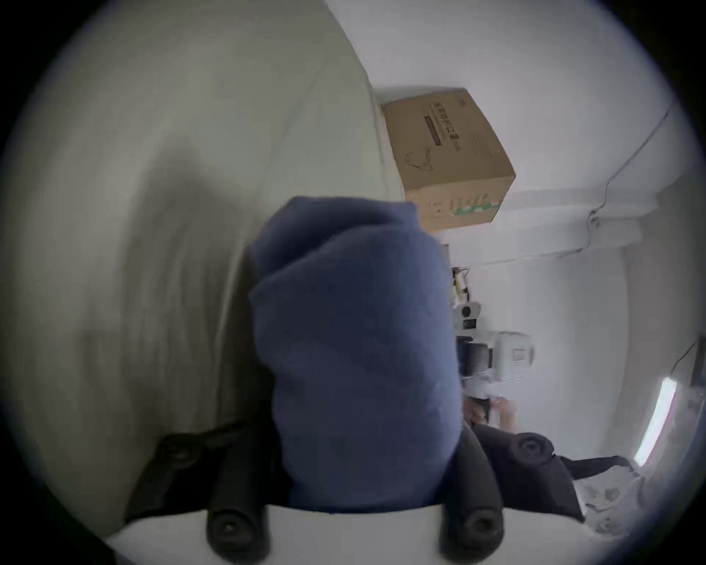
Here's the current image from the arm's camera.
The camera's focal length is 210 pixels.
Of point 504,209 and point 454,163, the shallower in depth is point 454,163.
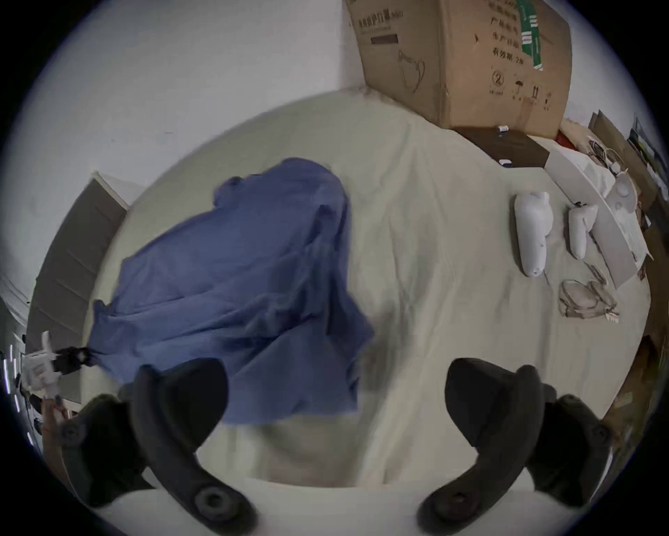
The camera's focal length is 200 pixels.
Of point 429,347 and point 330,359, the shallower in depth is point 429,347.
